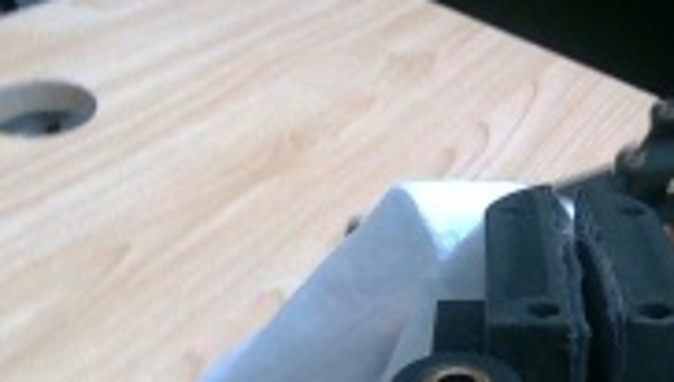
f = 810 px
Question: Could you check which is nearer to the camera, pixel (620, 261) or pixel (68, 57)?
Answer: pixel (620, 261)

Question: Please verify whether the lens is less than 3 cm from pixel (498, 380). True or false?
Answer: False

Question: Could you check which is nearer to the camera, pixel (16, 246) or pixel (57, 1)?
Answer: pixel (16, 246)

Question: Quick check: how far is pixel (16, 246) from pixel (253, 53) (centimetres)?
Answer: 18

